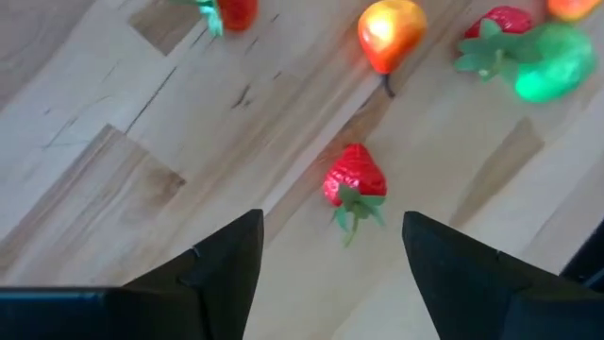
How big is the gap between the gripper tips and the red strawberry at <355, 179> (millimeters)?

44

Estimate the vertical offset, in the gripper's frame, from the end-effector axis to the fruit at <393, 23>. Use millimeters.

up by 72

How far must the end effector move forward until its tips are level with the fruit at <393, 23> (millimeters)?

58

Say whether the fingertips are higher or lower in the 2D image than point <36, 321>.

higher

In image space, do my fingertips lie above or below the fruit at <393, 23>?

below

